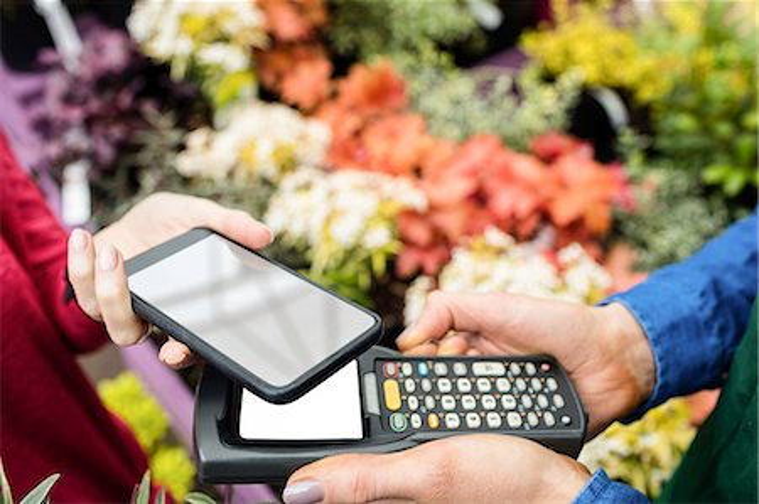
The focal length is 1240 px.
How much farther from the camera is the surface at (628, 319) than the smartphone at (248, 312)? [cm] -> 10.4 centimetres.
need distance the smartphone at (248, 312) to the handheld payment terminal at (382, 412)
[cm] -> 9.0 centimetres.
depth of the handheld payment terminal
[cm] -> 67.3 centimetres.
